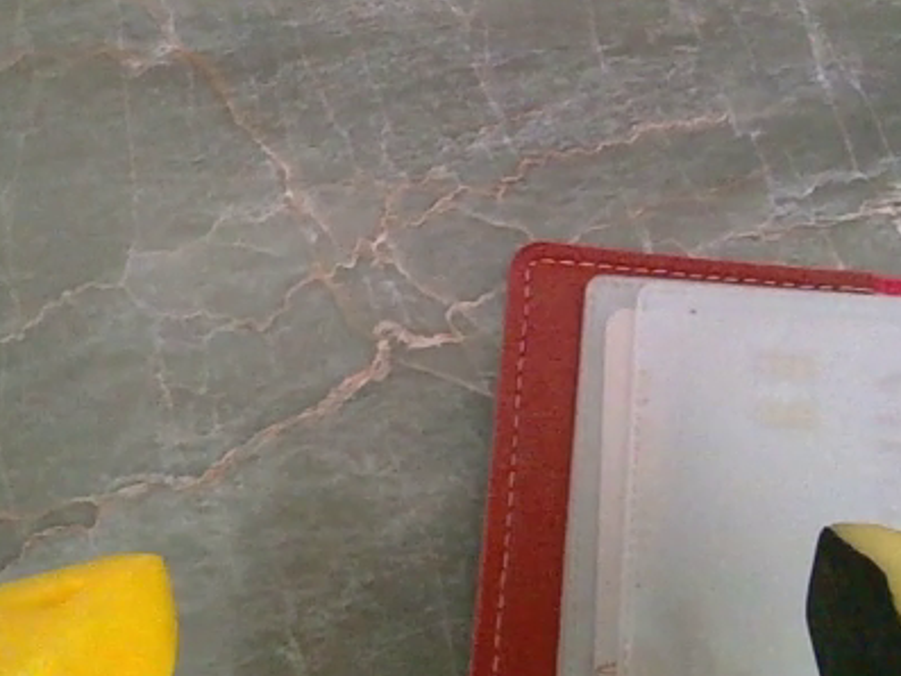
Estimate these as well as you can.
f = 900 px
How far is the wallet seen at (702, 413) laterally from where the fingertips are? 0.032 m right.
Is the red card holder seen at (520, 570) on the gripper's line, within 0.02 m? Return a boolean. False
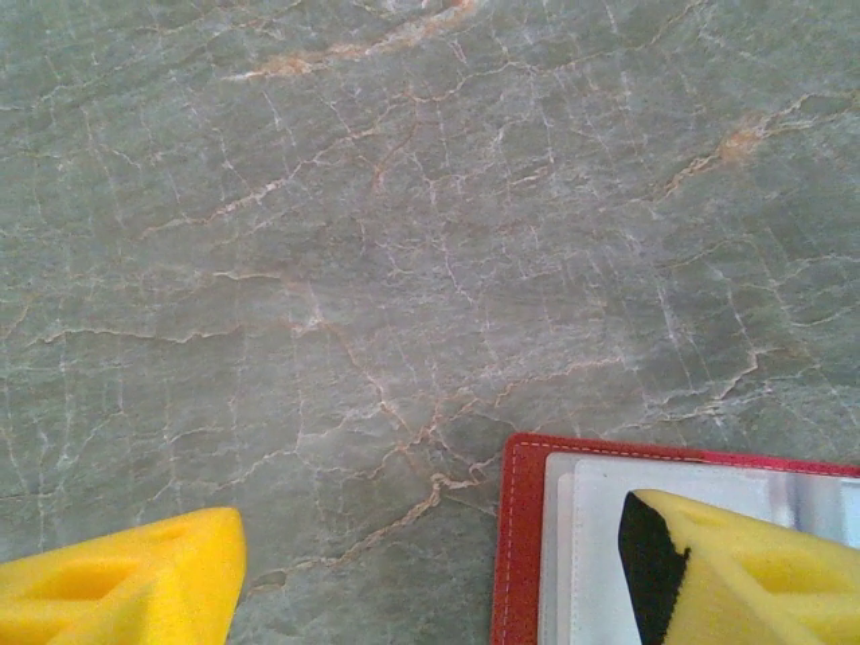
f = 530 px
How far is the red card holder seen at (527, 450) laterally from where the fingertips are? 0.029 m right.
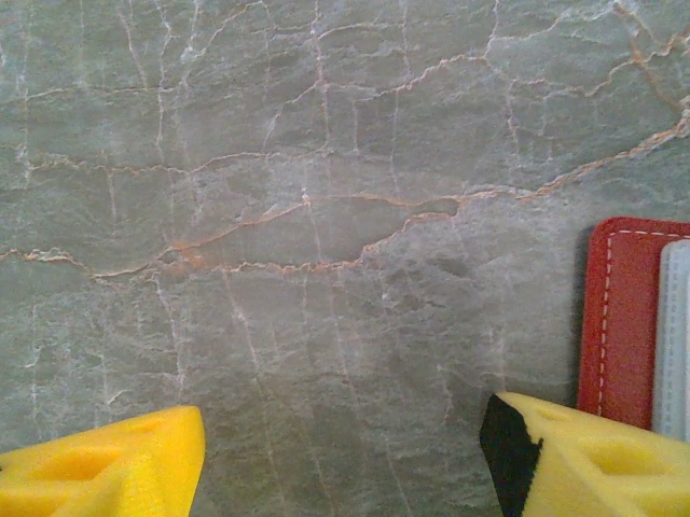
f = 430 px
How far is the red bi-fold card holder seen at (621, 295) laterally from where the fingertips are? 0.060 m right.
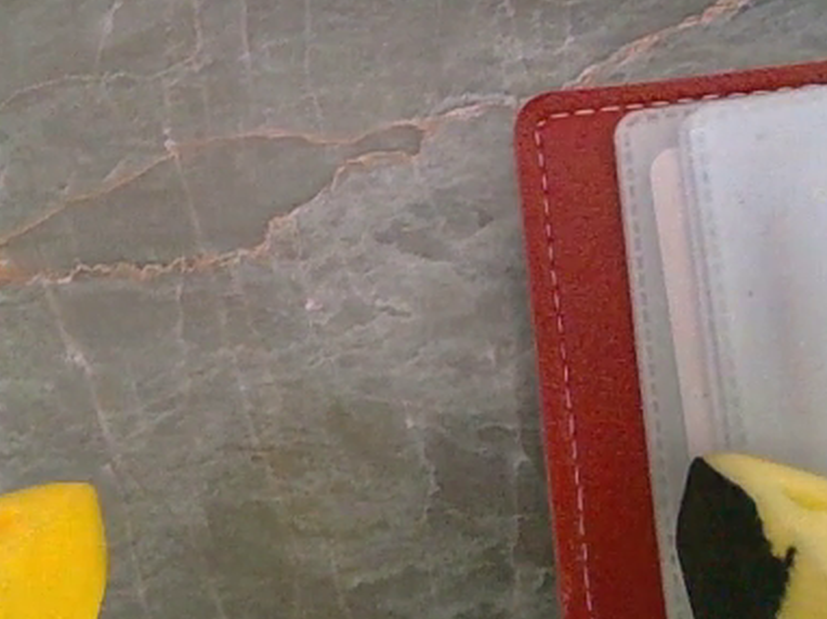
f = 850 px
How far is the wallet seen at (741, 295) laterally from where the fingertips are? 0.041 m right.
